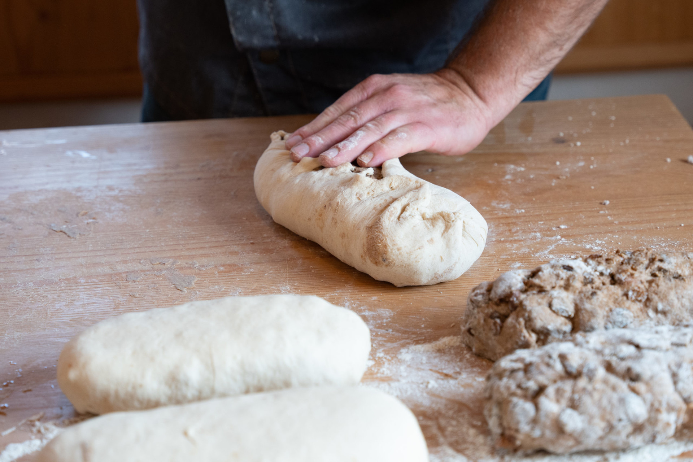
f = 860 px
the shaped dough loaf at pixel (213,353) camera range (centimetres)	65.7
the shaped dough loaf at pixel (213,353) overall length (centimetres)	24.0
